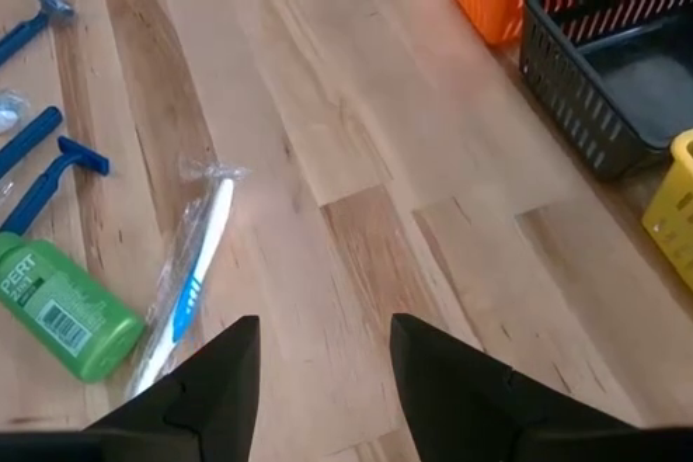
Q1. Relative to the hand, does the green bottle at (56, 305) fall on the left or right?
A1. Looks like left.

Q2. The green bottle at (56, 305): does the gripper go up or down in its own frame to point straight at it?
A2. To aim directly at the green bottle at (56, 305), the end effector must shift, in its own frame, down.

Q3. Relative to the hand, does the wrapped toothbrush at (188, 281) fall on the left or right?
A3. Looks like left.

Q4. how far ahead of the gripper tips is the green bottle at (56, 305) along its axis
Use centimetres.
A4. 9.9 cm.

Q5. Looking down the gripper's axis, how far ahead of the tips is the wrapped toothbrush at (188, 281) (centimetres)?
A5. The wrapped toothbrush at (188, 281) is 11.5 cm ahead.

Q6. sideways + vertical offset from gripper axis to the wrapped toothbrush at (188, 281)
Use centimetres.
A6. It's 6.2 cm to the left and 3.9 cm down.

